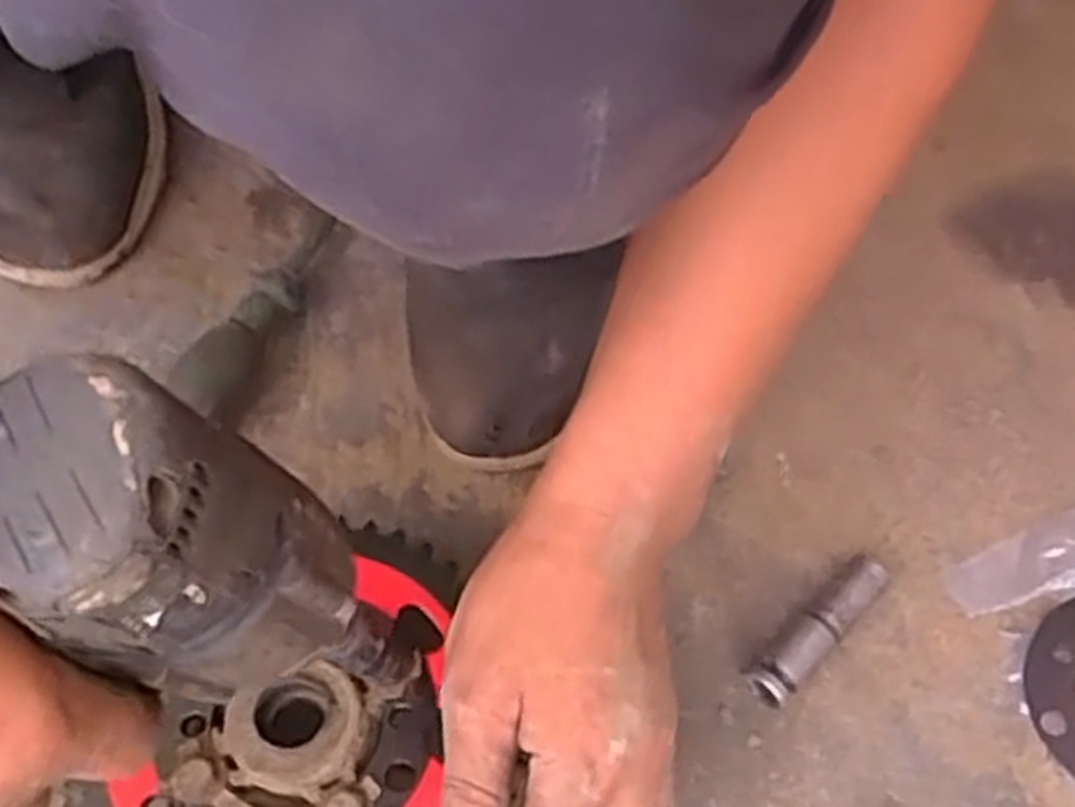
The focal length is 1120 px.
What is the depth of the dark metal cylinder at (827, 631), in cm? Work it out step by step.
Edges: (877, 559), (756, 696)
True size ≈ 7.7 cm
Apparent size = √((877 − 756)² + (696 − 559)²) = 183 px
Depth = focal length × true size / apparent size = 1120 × 7.7 / 183 = 47.1 cm
